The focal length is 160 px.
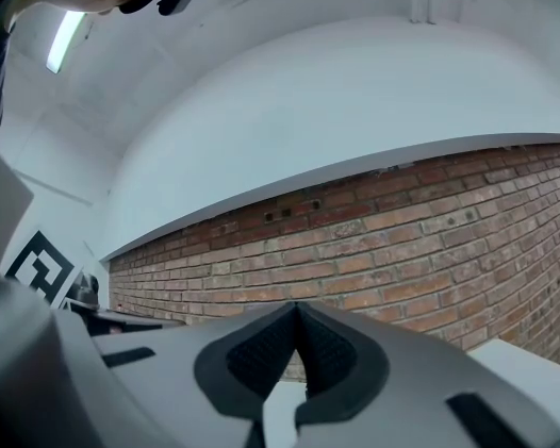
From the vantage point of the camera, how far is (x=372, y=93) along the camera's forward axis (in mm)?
444

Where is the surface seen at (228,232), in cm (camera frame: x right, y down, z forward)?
(-23.6, 3.9, 72.6)

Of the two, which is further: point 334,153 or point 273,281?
point 273,281

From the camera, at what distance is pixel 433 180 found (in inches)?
16.52

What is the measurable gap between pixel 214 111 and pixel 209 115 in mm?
41

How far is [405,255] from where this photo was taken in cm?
41.4

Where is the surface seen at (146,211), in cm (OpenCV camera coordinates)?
(-83.3, -8.0, 86.4)

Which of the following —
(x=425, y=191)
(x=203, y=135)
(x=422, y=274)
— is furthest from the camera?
(x=203, y=135)

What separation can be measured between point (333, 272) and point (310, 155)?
386mm

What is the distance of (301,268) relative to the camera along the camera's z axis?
0.544 meters

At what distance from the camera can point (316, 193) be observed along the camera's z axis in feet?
1.957

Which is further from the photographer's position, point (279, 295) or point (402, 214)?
point (279, 295)

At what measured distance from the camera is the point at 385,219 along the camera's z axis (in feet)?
1.537

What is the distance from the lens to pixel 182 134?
0.927 meters

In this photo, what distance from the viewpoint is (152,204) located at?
0.837 metres

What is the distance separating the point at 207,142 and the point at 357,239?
82.3 centimetres

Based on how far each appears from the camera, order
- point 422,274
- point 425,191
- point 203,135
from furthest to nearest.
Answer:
point 203,135 > point 425,191 > point 422,274

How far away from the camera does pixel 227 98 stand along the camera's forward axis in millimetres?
829

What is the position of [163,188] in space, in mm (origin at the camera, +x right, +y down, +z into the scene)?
(-668, -199, 819)

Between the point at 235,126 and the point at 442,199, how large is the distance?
0.895 metres

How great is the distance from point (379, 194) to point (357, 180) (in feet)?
0.317

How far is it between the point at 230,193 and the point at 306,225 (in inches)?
11.80

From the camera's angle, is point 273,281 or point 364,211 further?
point 273,281
